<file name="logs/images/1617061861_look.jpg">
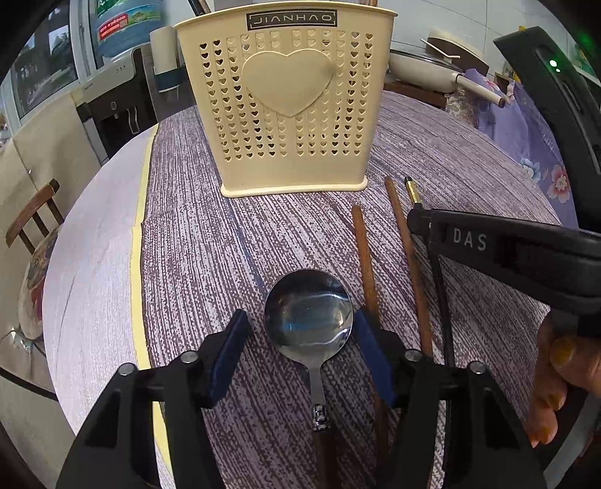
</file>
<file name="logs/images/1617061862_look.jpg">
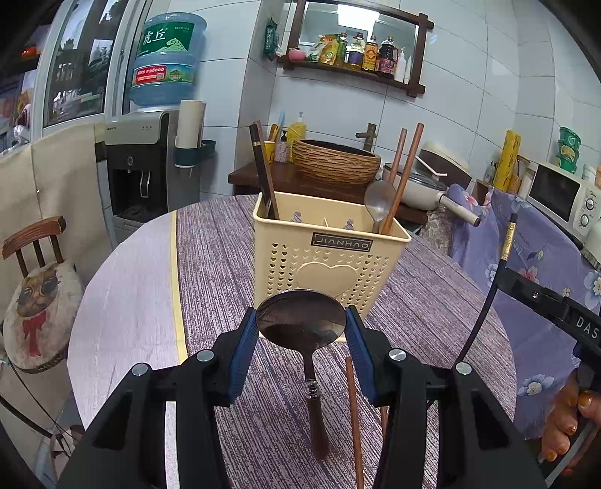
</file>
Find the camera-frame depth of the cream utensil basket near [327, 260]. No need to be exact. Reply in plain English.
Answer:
From the viewpoint of this photo, the cream utensil basket near [327, 260] is 8 inches away.
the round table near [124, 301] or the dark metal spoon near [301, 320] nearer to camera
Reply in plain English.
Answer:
Looking at the round table near [124, 301] and the dark metal spoon near [301, 320], what sits nearer the lens is the dark metal spoon.
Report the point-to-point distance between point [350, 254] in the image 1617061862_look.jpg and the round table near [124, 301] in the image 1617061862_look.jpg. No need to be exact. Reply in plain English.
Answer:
The distance from point [350, 254] in the image 1617061862_look.jpg to the round table near [124, 301] in the image 1617061862_look.jpg is 12 inches.
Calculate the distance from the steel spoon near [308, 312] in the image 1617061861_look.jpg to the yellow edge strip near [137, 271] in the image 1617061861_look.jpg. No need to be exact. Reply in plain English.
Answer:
The steel spoon near [308, 312] in the image 1617061861_look.jpg and the yellow edge strip near [137, 271] in the image 1617061861_look.jpg sit about 5 inches from each other.
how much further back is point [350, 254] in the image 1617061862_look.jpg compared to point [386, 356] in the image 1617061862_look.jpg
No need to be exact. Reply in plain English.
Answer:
Point [350, 254] in the image 1617061862_look.jpg is more remote from the camera than point [386, 356] in the image 1617061862_look.jpg by 5 inches.
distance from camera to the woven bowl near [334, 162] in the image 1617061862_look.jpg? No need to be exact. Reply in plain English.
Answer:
From where the picture was taken, the woven bowl near [334, 162] in the image 1617061862_look.jpg is about 31 inches away.
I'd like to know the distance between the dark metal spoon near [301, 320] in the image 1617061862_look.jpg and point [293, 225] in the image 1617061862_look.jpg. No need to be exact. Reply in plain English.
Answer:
The real-world distance between the dark metal spoon near [301, 320] in the image 1617061862_look.jpg and point [293, 225] in the image 1617061862_look.jpg is approximately 3 inches.
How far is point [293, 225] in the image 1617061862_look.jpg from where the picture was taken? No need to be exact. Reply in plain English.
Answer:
Point [293, 225] in the image 1617061862_look.jpg appears at a camera distance of 7 inches.
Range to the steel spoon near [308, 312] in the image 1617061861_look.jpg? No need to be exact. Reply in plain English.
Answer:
Measured from the camera, the steel spoon near [308, 312] in the image 1617061861_look.jpg is 4 inches away.
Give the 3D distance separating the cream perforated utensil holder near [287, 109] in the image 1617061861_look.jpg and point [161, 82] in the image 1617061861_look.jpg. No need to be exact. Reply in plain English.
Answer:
A string stretched from the cream perforated utensil holder near [287, 109] in the image 1617061861_look.jpg to point [161, 82] in the image 1617061861_look.jpg would measure 27 inches.
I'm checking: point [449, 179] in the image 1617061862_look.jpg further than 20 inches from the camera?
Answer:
Yes
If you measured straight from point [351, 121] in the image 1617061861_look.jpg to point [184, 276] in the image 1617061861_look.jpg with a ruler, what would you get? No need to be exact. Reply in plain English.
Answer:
Point [351, 121] in the image 1617061861_look.jpg and point [184, 276] in the image 1617061861_look.jpg are 6 inches apart.
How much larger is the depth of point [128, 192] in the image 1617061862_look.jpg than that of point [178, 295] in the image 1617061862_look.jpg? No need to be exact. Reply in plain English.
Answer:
Measured from the camera, point [128, 192] in the image 1617061862_look.jpg sits behind point [178, 295] in the image 1617061862_look.jpg by 16 inches.
